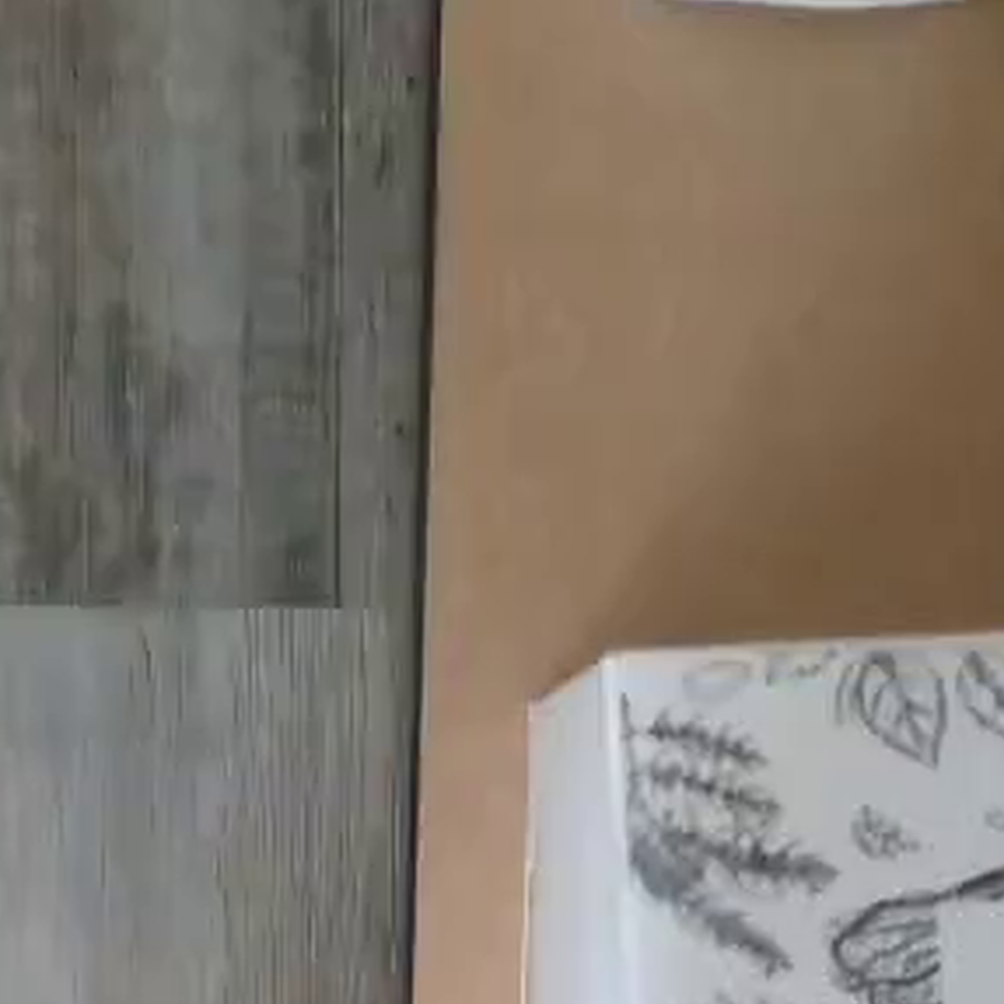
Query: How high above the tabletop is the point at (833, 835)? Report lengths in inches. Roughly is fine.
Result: 7
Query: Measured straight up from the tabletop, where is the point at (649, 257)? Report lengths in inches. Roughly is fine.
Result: 0
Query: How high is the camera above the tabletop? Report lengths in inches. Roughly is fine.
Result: 14
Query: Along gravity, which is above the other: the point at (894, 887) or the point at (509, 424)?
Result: point at (894, 887)
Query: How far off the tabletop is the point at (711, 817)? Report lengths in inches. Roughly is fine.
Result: 7
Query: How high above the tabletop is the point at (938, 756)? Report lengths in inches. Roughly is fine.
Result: 7
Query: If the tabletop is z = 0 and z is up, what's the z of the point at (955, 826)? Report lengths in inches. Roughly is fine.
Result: 7
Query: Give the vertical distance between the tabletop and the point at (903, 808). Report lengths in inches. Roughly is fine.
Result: 7
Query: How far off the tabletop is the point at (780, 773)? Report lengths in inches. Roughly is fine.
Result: 7
